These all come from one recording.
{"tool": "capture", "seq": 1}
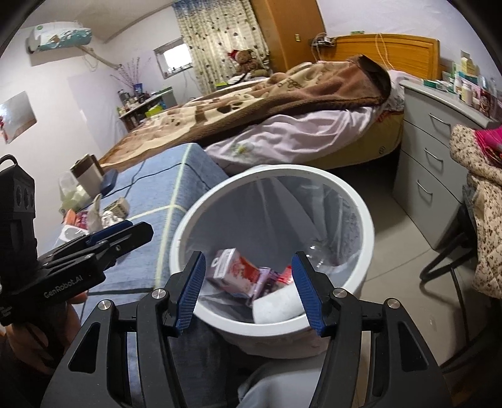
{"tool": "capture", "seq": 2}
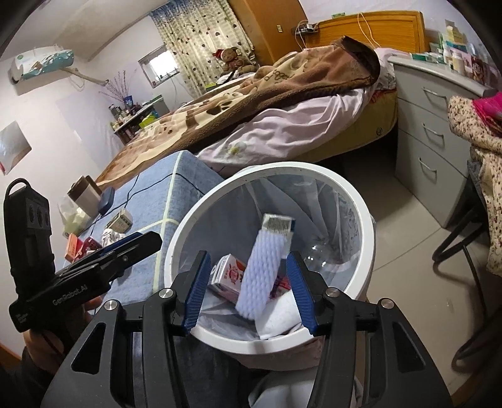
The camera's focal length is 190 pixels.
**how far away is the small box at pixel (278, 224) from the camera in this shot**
~28.3cm.

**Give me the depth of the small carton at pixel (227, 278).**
~25.1cm.

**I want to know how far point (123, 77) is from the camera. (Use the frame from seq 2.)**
~191.7cm.

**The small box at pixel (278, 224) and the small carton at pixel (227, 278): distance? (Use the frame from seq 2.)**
~10.6cm.

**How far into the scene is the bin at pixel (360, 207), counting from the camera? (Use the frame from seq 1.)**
~19.4cm.

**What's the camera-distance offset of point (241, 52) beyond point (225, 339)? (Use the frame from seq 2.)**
~180.6cm.

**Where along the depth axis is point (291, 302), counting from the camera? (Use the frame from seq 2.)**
~20.9cm.

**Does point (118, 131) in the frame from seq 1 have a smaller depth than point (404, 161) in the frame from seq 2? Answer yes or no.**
No.

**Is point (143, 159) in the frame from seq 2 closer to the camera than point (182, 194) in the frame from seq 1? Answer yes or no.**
No.

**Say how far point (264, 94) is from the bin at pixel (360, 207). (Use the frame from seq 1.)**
~97.0cm.

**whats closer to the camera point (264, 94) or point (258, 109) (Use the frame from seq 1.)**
Point (258, 109).

